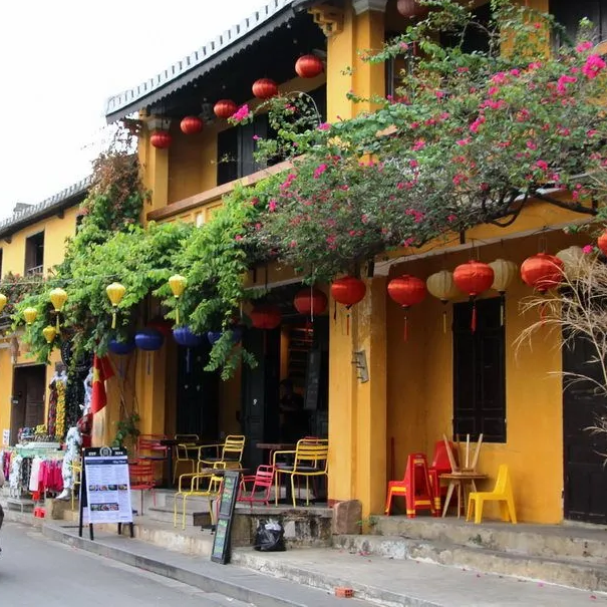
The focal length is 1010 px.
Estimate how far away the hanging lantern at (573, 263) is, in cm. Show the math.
Edge pixels: (567, 247), (580, 276)
Physical size ≈ 29.0 cm
Apparent size = √((580 - 567)² + (276 - 247)²) = 32 px
Depth = focal length × physical size / apparent size = 1010 × 29.0 / 32 = 915.3 cm
